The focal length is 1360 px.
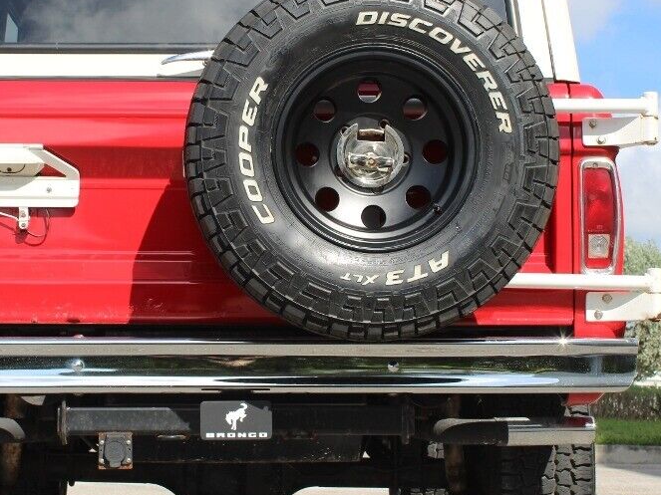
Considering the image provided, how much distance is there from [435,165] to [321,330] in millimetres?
581

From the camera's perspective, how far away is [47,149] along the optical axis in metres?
4.04

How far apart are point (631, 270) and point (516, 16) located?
74.5 feet

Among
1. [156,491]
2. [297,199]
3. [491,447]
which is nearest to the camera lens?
[297,199]

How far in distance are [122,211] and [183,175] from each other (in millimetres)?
245

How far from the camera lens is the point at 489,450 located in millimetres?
4465

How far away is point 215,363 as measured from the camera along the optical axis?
3.90 meters

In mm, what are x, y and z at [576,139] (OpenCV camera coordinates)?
(741, -325, 4135)

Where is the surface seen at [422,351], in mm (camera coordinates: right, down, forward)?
(257, 290, 3867)

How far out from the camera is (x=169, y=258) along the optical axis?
4068mm

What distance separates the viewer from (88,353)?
3.83m

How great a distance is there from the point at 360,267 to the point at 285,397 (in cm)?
60

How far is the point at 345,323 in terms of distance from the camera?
144 inches

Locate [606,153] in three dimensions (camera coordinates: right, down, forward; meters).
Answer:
(0.83, -0.28, 4.16)

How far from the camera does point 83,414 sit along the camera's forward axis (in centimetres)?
391

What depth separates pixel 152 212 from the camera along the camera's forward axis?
13.4 ft

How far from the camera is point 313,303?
11.9ft

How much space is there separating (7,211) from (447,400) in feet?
4.72

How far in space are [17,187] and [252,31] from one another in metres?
0.90

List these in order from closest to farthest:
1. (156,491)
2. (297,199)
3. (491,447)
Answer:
(297,199), (491,447), (156,491)

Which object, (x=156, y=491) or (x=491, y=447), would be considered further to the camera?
(x=156, y=491)
